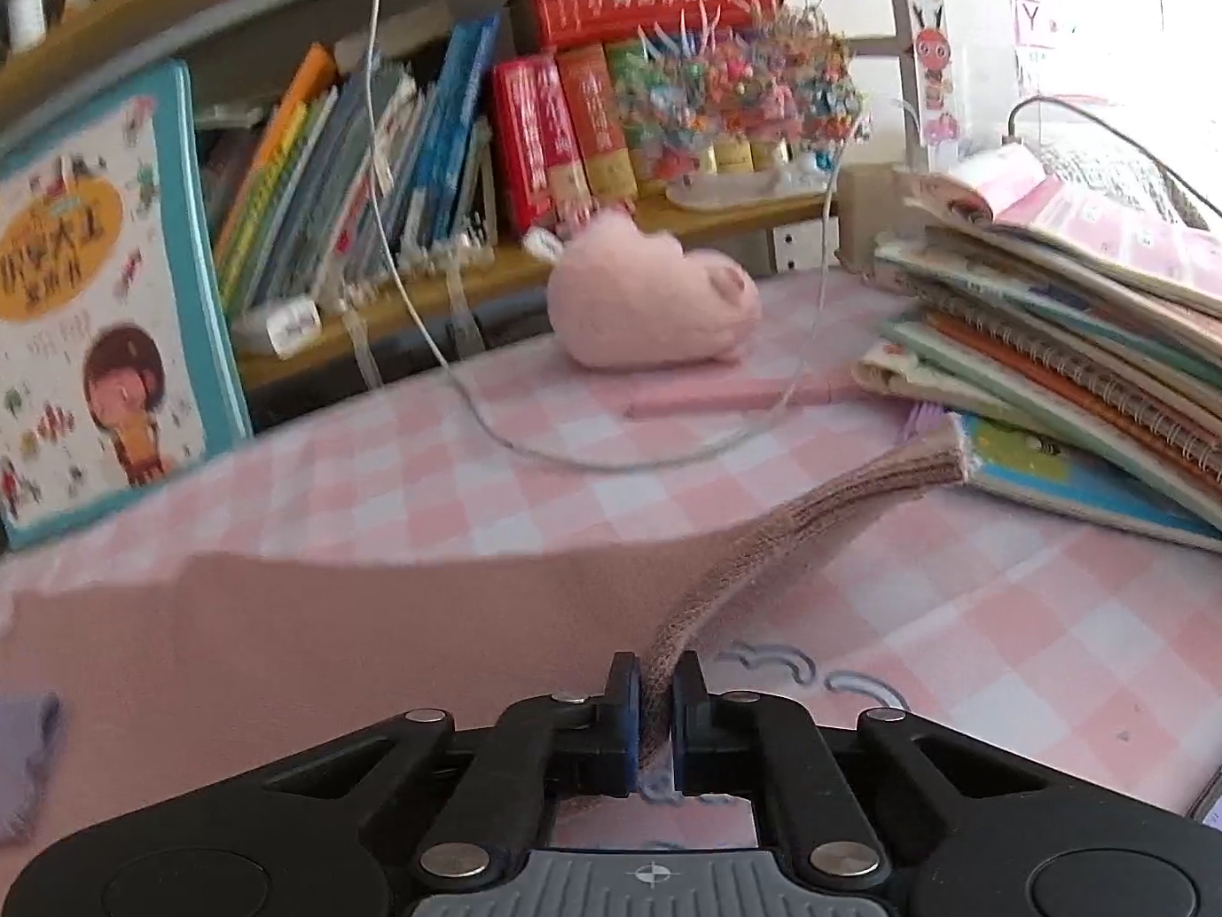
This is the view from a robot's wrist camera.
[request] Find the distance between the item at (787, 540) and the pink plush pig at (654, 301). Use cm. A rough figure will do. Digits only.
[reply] 23
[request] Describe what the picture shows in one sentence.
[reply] A black gripper holds the edge of a brownish-pink cloth on a checked tablecloth, with a pink plush toy, a stack of notebooks and a shelf of books behind it.
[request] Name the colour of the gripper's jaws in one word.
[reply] Black
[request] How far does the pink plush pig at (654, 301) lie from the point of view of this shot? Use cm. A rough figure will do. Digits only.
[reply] 32
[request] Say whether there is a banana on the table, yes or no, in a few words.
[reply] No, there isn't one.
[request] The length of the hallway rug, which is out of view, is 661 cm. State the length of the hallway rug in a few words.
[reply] 661 cm
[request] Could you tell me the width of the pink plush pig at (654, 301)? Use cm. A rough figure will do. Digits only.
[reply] 11
